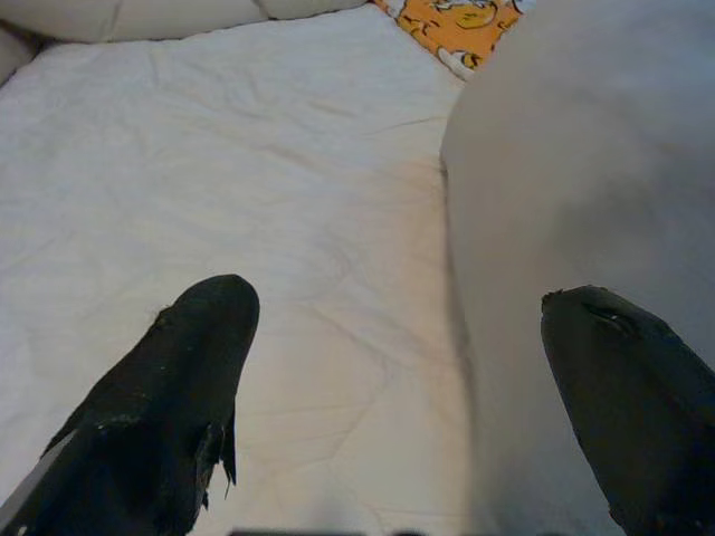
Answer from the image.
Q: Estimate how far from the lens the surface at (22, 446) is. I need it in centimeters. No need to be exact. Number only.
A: 29
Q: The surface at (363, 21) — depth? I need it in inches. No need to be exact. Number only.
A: 34
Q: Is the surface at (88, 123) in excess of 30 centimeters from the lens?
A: yes
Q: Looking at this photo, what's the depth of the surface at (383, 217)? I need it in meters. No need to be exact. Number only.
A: 0.44
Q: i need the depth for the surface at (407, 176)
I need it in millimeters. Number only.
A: 484
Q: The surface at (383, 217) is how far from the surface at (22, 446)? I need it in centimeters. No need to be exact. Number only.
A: 32
